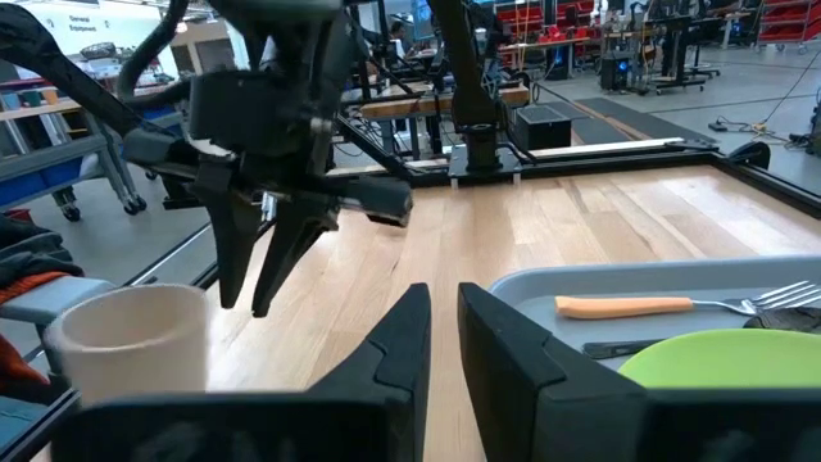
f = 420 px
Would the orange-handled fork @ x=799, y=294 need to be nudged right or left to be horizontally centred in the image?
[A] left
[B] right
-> [A]
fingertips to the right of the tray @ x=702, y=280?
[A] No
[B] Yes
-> [A]
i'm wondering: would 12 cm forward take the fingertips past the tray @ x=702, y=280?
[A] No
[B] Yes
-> [A]
